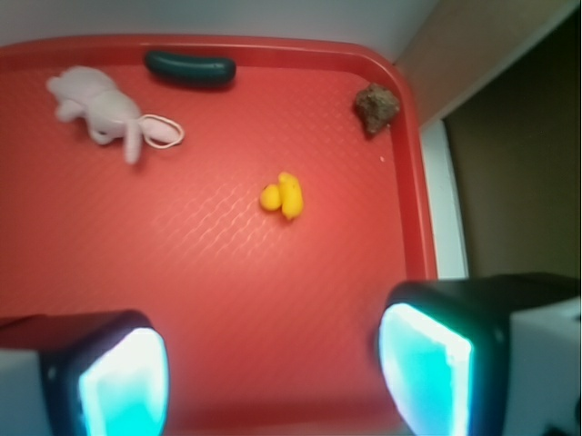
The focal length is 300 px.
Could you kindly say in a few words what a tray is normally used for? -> Holding or carrying items
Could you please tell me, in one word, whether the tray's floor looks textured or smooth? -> Textured
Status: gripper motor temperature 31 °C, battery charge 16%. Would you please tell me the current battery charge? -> The battery charge is 16%.
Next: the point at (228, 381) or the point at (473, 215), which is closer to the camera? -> Between the point at (228, 381) and the point at (473, 215), the lens is nearest to the point at (228, 381).
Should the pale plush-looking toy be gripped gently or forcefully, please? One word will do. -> Gently
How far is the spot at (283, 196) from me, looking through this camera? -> The spot at (283, 196) has a depth from the camera of 8.1 in.
